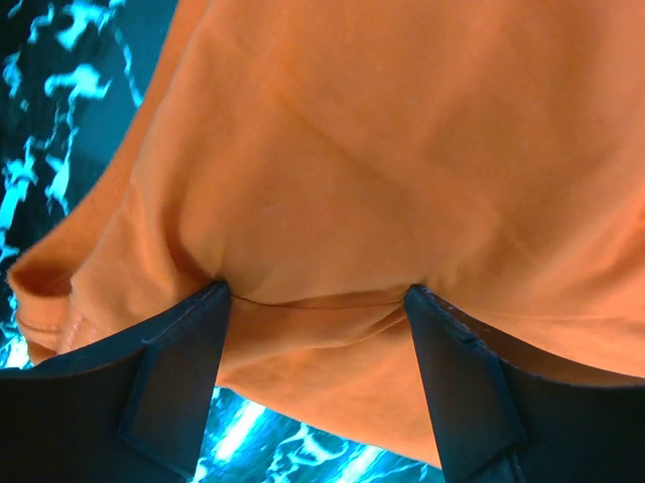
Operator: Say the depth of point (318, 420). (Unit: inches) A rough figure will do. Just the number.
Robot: 7
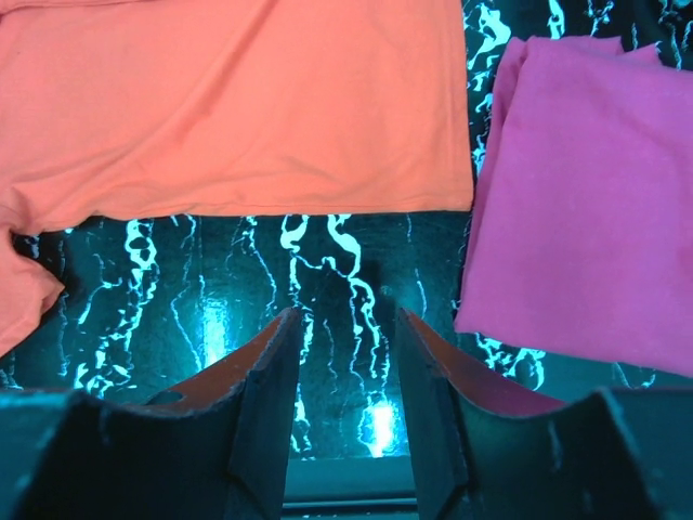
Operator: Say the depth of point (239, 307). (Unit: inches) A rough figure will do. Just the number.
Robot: 14
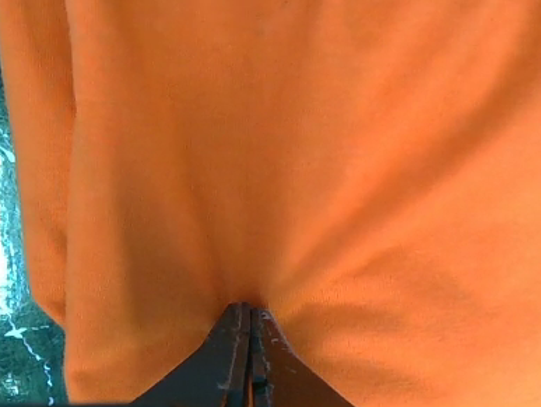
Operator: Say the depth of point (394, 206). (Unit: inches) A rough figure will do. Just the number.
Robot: 6
